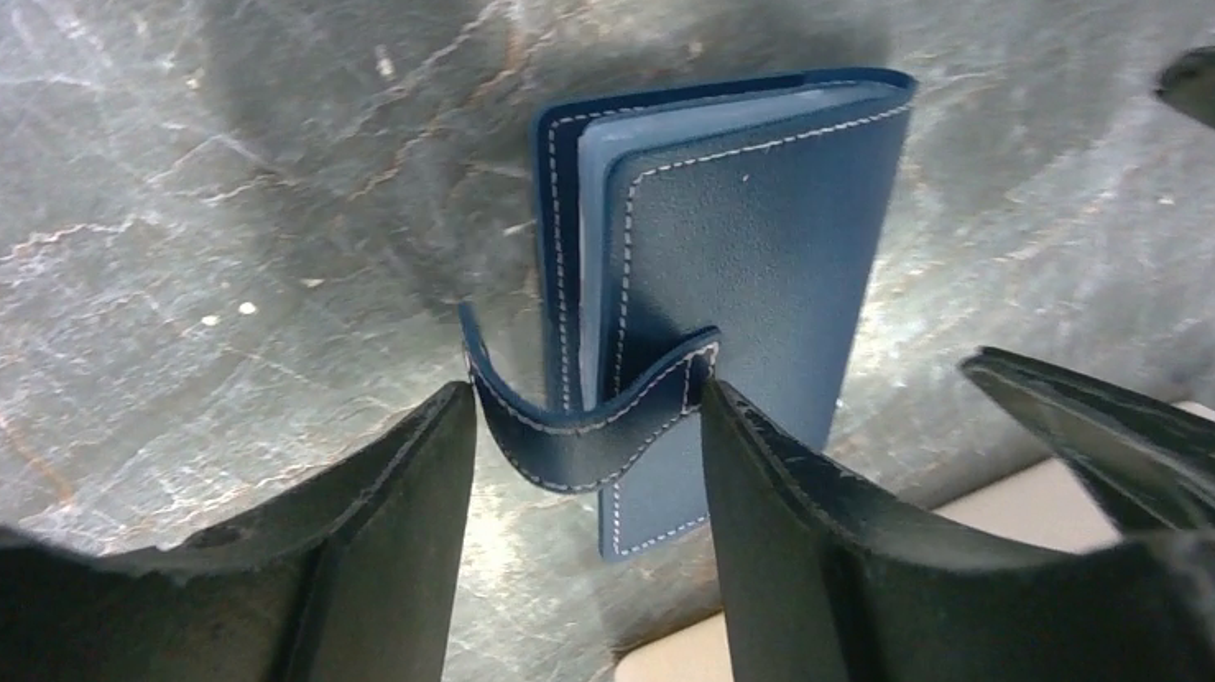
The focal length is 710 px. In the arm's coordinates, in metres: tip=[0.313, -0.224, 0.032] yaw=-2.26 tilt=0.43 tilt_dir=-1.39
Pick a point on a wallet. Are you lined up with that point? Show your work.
Wallet: pixel (712, 183)
Spot straight below the gripper: (585, 396)
Gap right in the picture ≈ 0.021 m
Gap up in the picture ≈ 0.048 m
Picture right, in the arm's axes = (cos(yaw), sin(yaw)) = (cos(-2.26), sin(-2.26)) = (-0.636, -0.772)
Picture up, in the arm's axes = (-sin(yaw), cos(yaw)) = (0.772, -0.636)
Move = gap right * picture right + gap up * picture up = 0.021 * (-0.636, -0.772) + 0.048 * (0.772, -0.636) = (0.024, -0.047) m
New position = tip + move = (0.313, -0.224) + (0.024, -0.047) = (0.337, -0.271) m
Length of the move = sqrt(0.024^2 + (-0.047)^2) = 0.053 m
Lined up (within 0.02 m)? 0.053 >= 0.02, so no
